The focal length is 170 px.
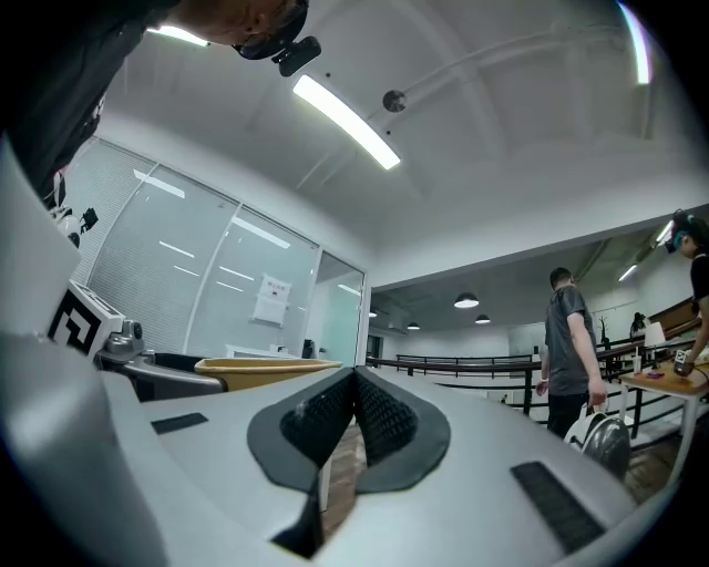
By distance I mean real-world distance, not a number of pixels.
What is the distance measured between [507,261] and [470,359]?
16.095ft

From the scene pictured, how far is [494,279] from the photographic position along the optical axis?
414.3 cm

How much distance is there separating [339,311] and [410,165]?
2521 millimetres

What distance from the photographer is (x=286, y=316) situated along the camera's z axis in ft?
5.622

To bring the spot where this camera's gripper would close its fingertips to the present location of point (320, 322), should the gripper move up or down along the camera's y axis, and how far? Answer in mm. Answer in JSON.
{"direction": "down", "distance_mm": 455}

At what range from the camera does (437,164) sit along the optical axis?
2.134m

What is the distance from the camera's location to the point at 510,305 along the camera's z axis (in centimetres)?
447.5

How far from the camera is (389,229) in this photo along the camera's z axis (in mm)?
2965

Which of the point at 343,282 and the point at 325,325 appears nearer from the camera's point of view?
the point at 325,325

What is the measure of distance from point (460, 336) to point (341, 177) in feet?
20.500

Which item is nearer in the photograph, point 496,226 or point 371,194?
point 496,226

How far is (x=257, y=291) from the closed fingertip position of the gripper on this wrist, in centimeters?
173.6

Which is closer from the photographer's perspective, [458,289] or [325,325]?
[325,325]

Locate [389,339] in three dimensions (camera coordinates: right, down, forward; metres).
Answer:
(1.441, 2.299, 6.832)

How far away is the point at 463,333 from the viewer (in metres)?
5.416

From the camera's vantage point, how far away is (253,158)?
1.660 m

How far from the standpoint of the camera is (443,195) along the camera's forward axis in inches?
91.18

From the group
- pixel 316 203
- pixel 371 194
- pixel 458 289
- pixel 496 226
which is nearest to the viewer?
pixel 496 226

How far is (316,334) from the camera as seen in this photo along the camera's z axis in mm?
2144

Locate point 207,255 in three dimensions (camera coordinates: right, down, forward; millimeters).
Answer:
(-1373, -279, 1253)

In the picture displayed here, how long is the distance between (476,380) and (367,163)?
7476 millimetres

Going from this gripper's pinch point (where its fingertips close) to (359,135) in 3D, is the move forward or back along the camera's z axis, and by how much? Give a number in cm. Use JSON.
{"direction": "forward", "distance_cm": 112.5}

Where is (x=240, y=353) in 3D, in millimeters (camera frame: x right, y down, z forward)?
(-570, 343, 708)

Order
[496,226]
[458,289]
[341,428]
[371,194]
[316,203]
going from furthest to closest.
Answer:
1. [458,289]
2. [371,194]
3. [316,203]
4. [496,226]
5. [341,428]

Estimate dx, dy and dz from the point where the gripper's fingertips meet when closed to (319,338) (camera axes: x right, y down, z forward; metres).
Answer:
(-0.472, 0.662, 2.061)

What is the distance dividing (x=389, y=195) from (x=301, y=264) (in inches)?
77.93

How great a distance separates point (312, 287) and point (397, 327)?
14.042 ft
